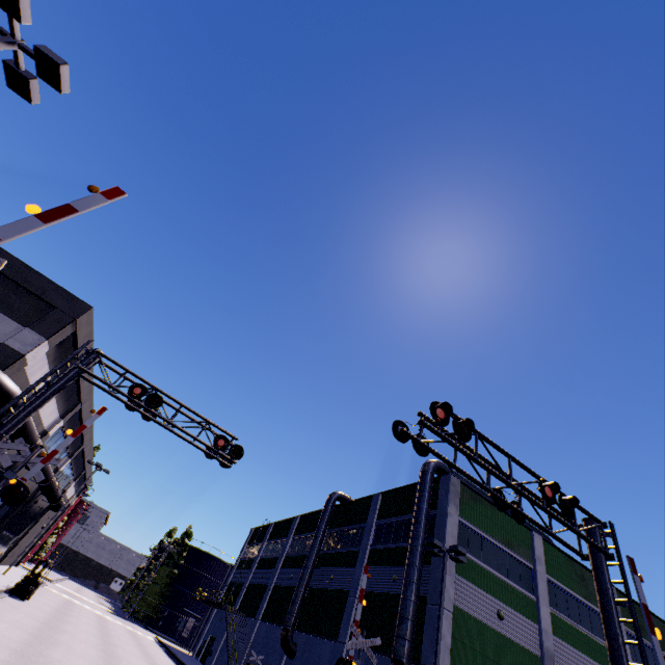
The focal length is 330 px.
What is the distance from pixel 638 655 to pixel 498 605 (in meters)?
14.2

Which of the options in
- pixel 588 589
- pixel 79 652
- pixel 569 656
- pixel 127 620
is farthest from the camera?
pixel 127 620

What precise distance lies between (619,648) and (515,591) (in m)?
15.0

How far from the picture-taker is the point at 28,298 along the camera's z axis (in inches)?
608

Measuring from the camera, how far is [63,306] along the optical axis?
15.8 meters

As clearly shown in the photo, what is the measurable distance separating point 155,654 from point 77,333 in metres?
31.7

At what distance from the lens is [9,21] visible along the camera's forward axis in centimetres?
735

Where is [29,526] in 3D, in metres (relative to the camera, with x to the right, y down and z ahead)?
(-30.86, 19.74, 33.88)

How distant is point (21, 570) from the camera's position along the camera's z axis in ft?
125

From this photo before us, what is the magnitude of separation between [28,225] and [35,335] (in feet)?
41.2

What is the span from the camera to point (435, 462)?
23891 mm

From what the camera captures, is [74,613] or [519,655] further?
[74,613]

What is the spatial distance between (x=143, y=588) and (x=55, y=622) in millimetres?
43512

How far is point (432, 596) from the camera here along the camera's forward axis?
718 inches

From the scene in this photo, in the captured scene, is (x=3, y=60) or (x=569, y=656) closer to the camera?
(x=3, y=60)

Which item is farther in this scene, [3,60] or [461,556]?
[461,556]

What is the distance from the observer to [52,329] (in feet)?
49.5

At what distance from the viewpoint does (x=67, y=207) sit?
583 cm

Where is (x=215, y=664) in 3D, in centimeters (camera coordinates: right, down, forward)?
(-1225, 3479, 3484)

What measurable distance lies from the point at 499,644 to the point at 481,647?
57.1 inches

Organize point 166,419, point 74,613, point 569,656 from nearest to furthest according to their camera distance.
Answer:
point 166,419, point 569,656, point 74,613

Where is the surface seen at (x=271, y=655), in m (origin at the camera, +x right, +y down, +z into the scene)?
(-5.06, 26.84, 27.66)

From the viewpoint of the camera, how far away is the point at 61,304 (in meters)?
15.8
